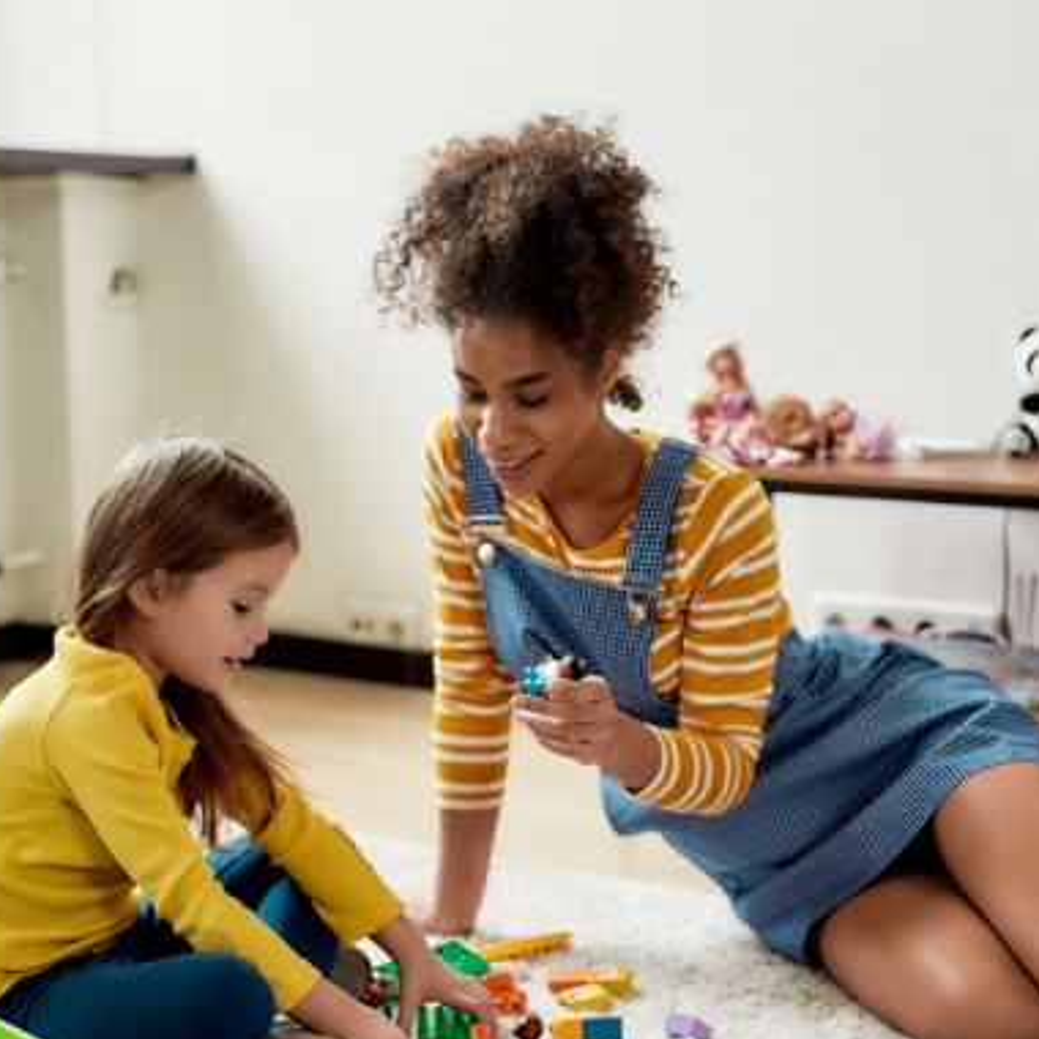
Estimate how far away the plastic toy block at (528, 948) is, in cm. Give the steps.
Edges: (479, 956), (570, 938)
Actual span ≈ 9.6 cm
Span in pixels = √((570 - 479)² + (956 - 938)²) = 93 px
Focal length ≈ 1800 px
Distance = focal length · actual span / span in pixels = 1800 · 9.6 / 93 = 185.8 cm
